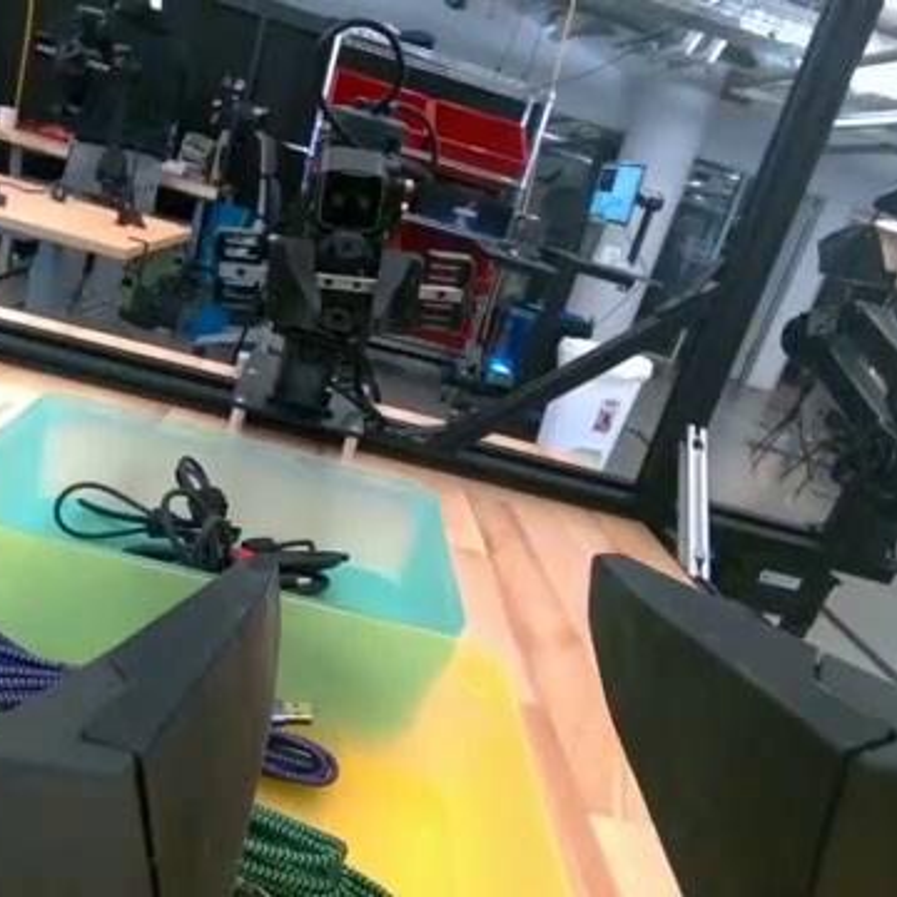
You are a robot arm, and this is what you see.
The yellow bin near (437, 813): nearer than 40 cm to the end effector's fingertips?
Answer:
Yes.
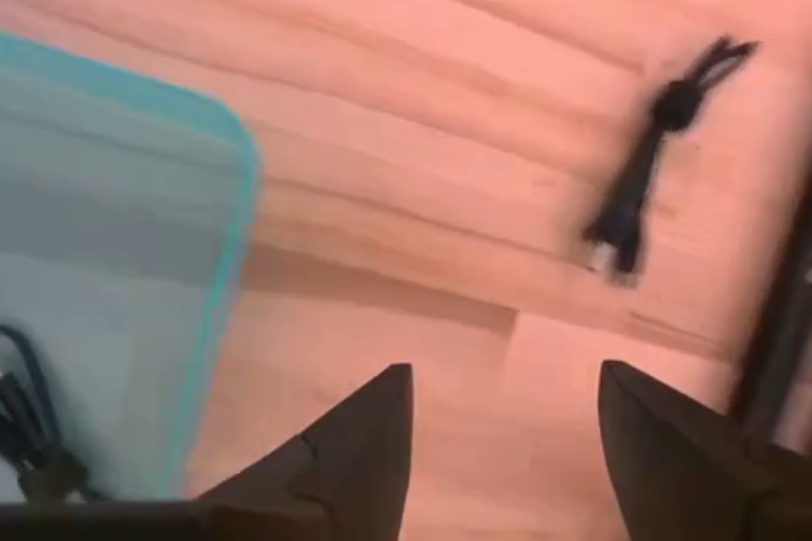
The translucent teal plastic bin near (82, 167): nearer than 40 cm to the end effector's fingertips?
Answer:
Yes.
